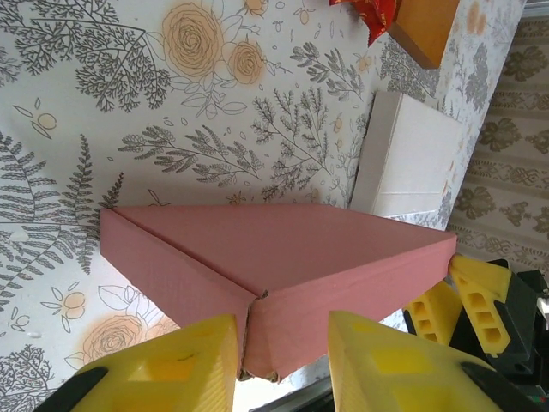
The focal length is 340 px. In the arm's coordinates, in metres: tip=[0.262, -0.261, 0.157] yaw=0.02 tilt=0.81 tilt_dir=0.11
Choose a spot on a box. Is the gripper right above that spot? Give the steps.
Box: at (283, 257)
Where the gripper would land: (232, 295)
Gap right in the image ≈ 0.033 m
Gap up in the image ≈ -0.003 m
Image right, in the arm's axes = (cos(yaw), sin(yaw)) = (cos(0.02), sin(0.02)) = (1.000, 0.020)
Image up, in the arm's axes = (-sin(yaw), cos(yaw)) = (-0.020, 1.000)
Move = gap right × image right + gap up × image up = 0.033 × (1.000, 0.020) + (-0.003) × (-0.020, 1.000) = (0.033, -0.002) m
Target = tip + move = (0.262, -0.261) + (0.033, -0.002) = (0.295, -0.263) m
Length of the move = √(0.033² + (-0.002)²) = 0.033 m
Lined up (within 0.02 m)? 0.033 ≥ 0.02, so no
